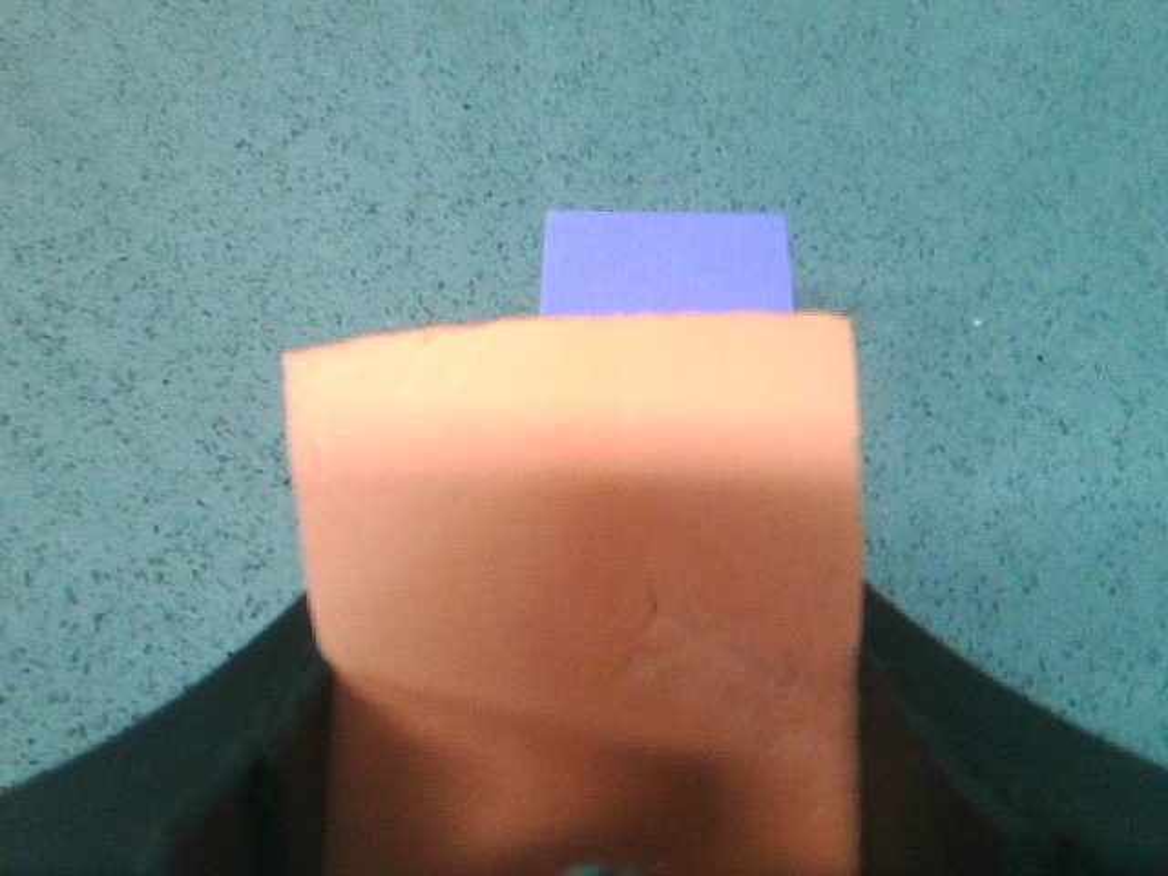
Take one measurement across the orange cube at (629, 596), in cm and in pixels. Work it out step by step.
True size ~ 5.3 cm
Opposite edges: (309, 602), (862, 593)
Apparent size = sqrt((862 - 309)**2 + (602 - 593)**2) = 553 px
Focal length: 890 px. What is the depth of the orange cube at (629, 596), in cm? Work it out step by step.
Distance = focal length * true size / apparent size = 890 * 5.3 / 553 = 8.5 cm
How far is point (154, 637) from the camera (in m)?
0.236
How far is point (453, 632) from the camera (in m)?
0.085
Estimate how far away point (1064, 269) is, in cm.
28.8
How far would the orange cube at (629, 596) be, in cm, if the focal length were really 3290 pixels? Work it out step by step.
Distance = focal length * true size / apparent size = 3290 * 5.3 / 553 = 31.5 cm
